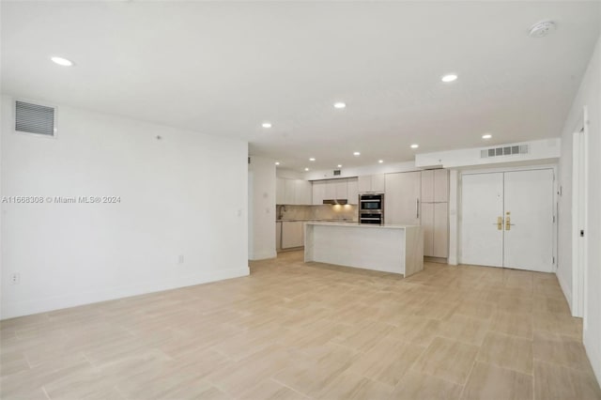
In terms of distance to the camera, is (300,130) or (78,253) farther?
(300,130)

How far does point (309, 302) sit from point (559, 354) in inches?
105

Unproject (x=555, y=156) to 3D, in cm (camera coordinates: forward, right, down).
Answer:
(546, 481, -82)

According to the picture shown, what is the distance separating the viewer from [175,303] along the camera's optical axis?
405 cm

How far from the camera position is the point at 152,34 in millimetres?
2260

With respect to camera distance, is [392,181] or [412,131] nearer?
[412,131]

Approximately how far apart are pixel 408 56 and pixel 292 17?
1.14 m

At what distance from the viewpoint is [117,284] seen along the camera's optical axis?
4.28 meters

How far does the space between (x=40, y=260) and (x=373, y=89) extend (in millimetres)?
4630

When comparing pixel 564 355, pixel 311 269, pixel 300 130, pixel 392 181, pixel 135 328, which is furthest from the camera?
pixel 392 181

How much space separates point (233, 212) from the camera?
5.73m

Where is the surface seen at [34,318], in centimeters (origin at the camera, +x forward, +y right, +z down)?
(347, -319, 142)

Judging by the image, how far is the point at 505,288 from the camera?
4.89m

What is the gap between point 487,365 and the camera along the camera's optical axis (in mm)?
2438

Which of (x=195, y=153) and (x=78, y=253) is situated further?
(x=195, y=153)

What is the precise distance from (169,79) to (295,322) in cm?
302

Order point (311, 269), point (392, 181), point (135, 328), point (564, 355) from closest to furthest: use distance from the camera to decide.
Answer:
point (564, 355) < point (135, 328) < point (311, 269) < point (392, 181)

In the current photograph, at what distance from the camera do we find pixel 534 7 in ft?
6.34

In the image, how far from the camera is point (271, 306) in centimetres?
392

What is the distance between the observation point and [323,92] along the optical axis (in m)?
3.38

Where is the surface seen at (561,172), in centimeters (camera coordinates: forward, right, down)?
(512, 461, -49)

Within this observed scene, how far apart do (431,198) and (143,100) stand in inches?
267

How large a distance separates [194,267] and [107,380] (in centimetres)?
298
